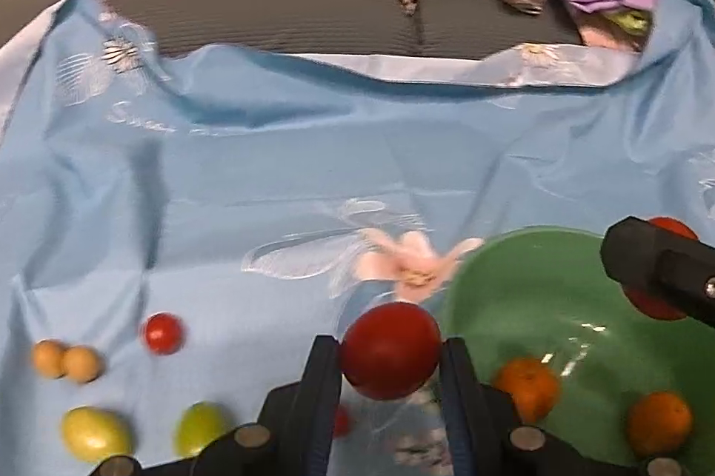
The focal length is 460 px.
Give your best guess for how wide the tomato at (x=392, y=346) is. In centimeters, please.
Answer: 2.8 centimeters
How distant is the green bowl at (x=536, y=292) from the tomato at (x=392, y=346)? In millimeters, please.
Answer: 222 millimeters
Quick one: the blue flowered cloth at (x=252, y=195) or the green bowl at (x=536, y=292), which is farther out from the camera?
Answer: the blue flowered cloth
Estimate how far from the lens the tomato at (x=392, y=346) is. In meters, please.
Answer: 0.112 meters
